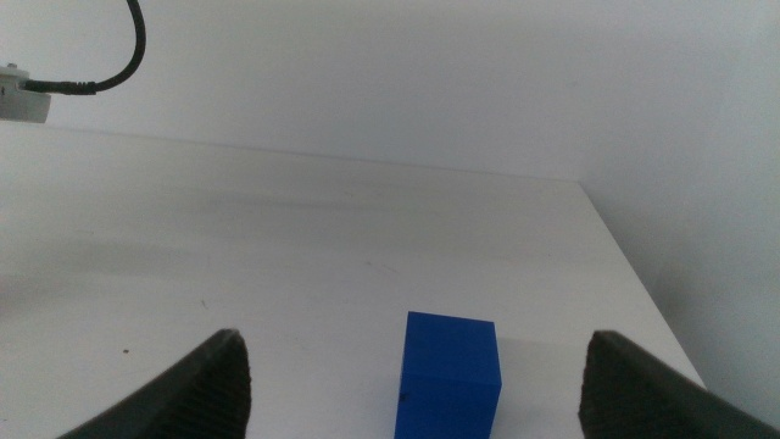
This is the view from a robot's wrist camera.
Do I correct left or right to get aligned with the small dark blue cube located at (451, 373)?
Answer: right
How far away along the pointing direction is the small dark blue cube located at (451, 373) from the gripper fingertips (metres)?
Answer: 0.124
